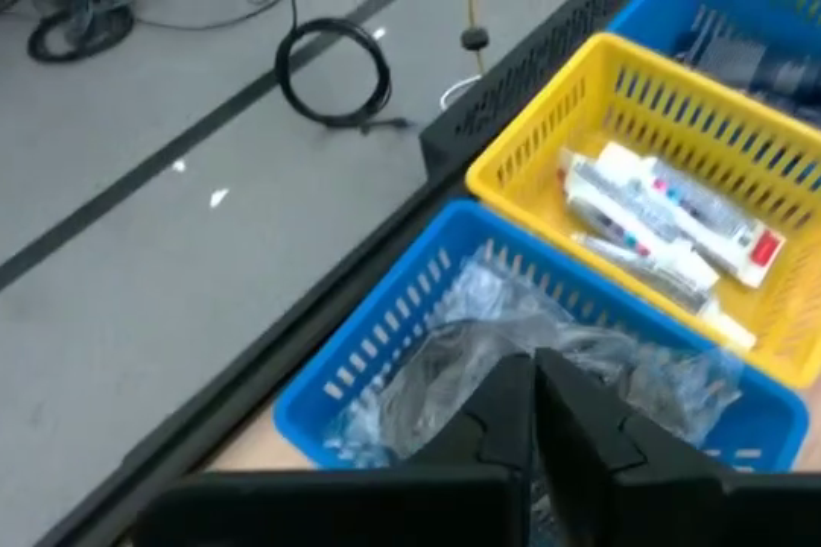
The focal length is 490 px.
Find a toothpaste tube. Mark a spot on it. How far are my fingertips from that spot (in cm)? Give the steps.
Where the fingertips would meet: at (527, 366), depth ≈ 11.0 cm
Toothpaste tube: at (739, 243), depth ≈ 24.5 cm
Ahead = object depth − fingertip depth = 24.5 − 11.0 = 13.5 cm
Right of the fingertips ≈ 11.9 cm
Down from the fingertips ≈ -3.7 cm
Straight-line distance = √(ahead² + right² + down²) = √(13.5² + 11.9² + (-3.7)²) = 18.4 cm
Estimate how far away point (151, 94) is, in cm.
160.7
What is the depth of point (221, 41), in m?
1.697
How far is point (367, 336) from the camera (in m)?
0.197
